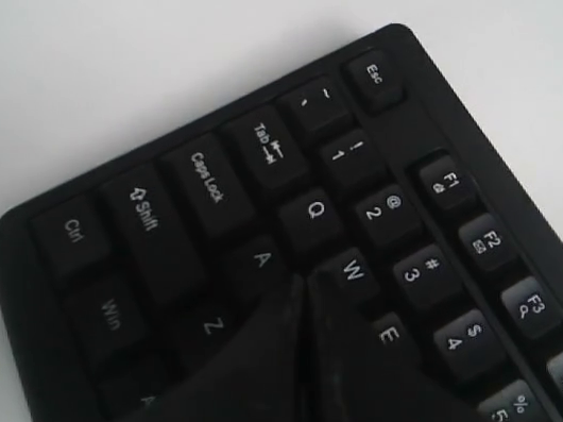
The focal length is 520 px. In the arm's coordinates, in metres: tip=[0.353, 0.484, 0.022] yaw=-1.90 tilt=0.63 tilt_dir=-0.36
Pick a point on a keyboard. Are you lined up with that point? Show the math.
Keyboard: pixel (354, 170)
Spot straight below the gripper: (301, 339)
Gap right in the picture ≈ 0.014 m
Gap up in the picture ≈ 0.045 m
Picture right, in the arm's axes = (cos(yaw), sin(yaw)) = (cos(-1.90), sin(-1.90)) = (-0.323, -0.946)
Picture up, in the arm's axes = (-sin(yaw), cos(yaw)) = (0.946, -0.323)
Move = gap right × picture right + gap up × picture up = 0.014 × (-0.323, -0.946) + 0.045 × (0.946, -0.323) = (0.038, -0.028) m
New position = tip + move = (0.353, 0.484) + (0.038, -0.028) = (0.391, 0.456) m
Distance to move = √(0.038² + (-0.028)²) = 0.047 m
Lined up (within 0.02 m)? 0.047 ≥ 0.02, so no
